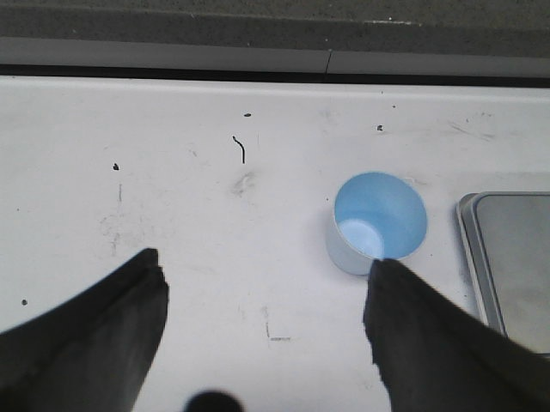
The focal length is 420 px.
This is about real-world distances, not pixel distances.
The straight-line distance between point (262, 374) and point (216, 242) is 4.8in.
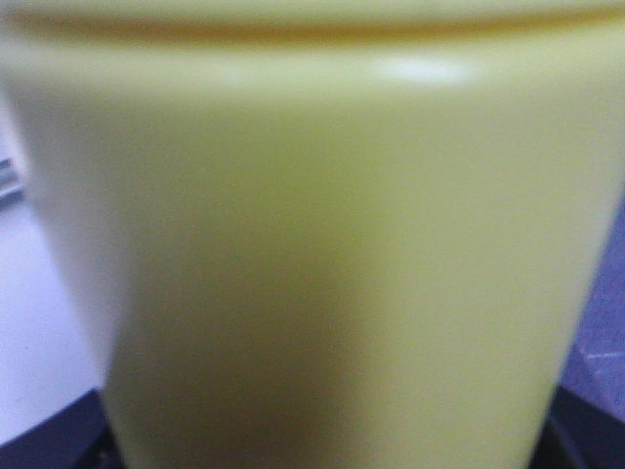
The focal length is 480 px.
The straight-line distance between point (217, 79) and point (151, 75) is 0.5in.
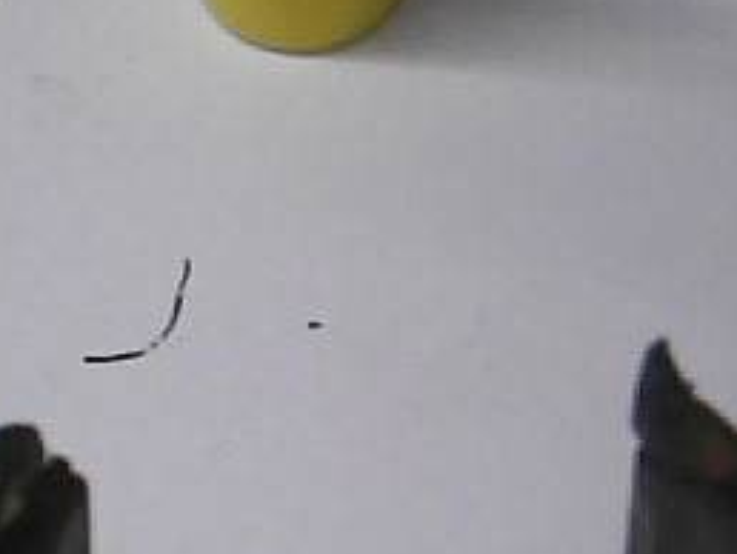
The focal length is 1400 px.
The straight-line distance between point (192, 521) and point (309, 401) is 1.6in.
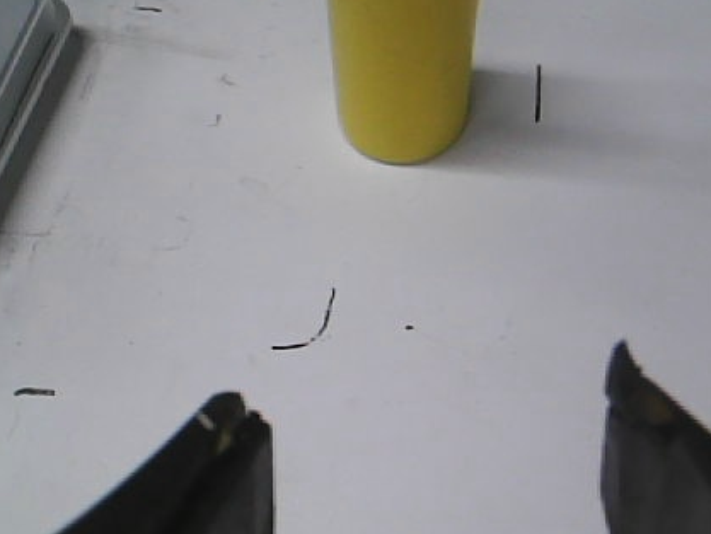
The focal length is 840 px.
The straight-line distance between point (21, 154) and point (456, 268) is 8.2in.
